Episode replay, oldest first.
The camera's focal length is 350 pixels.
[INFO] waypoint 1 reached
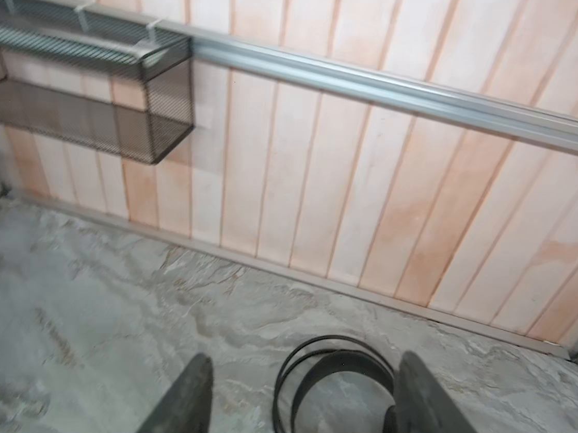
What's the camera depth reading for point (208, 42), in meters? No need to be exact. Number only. 0.45
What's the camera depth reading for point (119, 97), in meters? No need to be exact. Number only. 0.58
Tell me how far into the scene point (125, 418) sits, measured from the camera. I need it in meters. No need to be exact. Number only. 0.49
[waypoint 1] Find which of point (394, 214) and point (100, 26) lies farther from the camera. point (394, 214)
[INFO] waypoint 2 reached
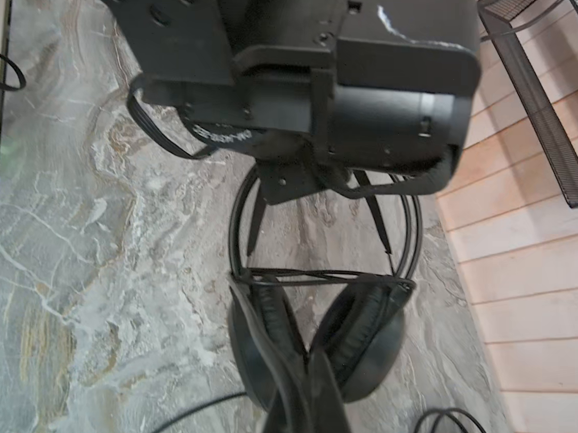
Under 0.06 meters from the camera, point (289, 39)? Nope
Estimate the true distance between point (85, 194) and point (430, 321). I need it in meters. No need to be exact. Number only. 0.55
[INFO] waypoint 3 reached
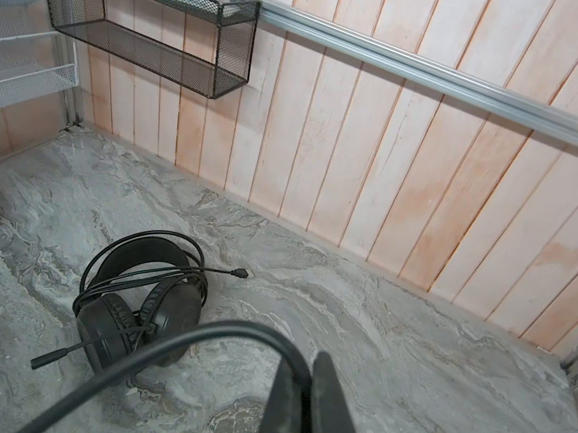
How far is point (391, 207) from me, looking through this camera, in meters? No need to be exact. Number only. 0.67
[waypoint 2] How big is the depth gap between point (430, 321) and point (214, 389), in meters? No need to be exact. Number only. 0.20
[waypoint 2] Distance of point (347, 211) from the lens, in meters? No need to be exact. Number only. 0.59
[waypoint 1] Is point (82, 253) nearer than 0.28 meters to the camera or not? Nope
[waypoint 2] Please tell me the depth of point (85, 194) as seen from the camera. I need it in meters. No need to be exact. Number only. 0.40
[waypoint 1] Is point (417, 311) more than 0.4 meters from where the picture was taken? Yep
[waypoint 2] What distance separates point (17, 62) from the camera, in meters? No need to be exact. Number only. 0.40
